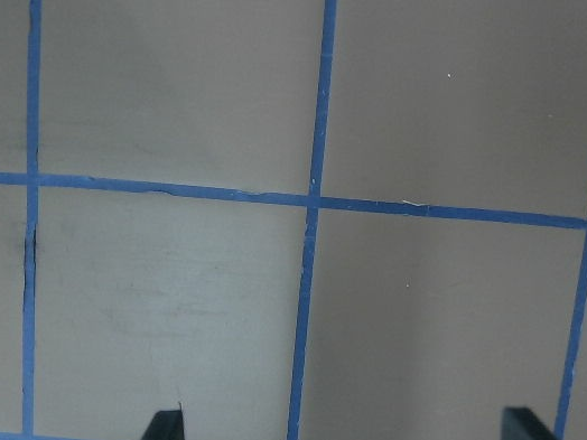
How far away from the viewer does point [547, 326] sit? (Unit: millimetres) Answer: 453 millimetres
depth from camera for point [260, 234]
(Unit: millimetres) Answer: 449 millimetres
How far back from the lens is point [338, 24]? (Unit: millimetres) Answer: 430 millimetres
